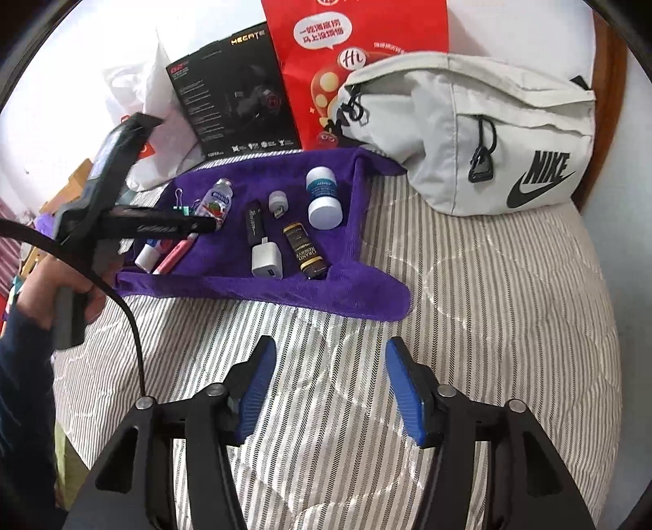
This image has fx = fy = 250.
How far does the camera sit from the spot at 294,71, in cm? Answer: 25.4 cm
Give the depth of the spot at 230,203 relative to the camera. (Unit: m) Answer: 0.318 m
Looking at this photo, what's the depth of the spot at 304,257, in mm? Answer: 244 mm
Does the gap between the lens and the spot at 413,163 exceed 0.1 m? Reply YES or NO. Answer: YES
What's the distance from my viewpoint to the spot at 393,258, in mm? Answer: 245 mm
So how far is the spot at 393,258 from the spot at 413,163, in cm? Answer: 11.3 cm
